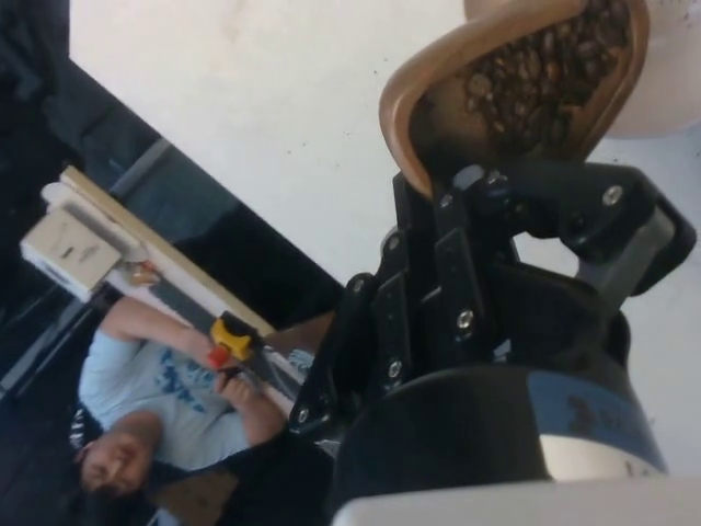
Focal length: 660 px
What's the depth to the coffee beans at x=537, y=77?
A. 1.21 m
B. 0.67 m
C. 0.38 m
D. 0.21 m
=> D
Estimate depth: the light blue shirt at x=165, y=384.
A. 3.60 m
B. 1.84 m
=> B
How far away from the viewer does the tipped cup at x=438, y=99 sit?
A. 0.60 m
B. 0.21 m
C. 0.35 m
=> B
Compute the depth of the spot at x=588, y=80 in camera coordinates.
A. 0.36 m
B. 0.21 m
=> B
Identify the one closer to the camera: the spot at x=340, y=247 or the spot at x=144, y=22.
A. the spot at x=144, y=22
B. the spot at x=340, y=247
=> A
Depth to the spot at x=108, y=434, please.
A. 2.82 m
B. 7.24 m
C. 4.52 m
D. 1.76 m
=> D
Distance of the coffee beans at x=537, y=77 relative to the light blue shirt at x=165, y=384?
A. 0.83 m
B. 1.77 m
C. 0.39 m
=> B
